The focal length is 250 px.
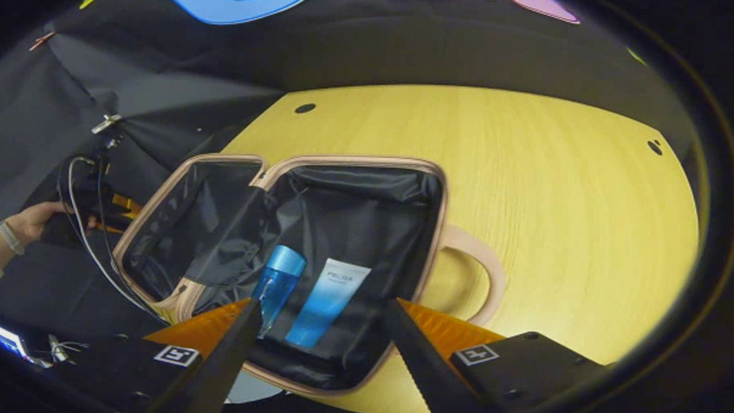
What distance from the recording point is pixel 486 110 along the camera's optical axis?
0.412 metres

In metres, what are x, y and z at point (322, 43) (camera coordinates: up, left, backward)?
(0.432, 0.071, -0.428)

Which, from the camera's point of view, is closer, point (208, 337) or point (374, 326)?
point (208, 337)

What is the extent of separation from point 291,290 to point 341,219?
116 mm

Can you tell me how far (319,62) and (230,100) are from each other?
0.277 meters

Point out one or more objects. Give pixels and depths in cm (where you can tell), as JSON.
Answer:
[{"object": "blue-white tube", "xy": [328, 300], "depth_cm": 24.6}, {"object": "pink suitcase", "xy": [436, 194]}, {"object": "blue bottle", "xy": [278, 285], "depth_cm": 24.3}, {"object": "yellow wooden table", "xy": [526, 180]}]

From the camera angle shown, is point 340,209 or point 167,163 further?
point 167,163

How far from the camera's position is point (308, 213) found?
0.318 meters

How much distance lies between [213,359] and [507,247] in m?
0.297

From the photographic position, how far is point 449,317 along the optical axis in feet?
0.383

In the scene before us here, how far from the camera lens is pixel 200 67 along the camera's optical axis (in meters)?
0.396

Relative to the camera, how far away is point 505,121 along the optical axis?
1.264 feet

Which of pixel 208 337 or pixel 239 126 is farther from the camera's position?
pixel 239 126

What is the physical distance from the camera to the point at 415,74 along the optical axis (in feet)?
1.585

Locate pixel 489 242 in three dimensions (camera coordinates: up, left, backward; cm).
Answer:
(-4.4, -14.9, -26.0)

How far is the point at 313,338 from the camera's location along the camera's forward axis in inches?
8.66

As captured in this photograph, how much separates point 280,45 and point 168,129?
1.441 ft

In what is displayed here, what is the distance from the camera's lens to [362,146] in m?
0.402
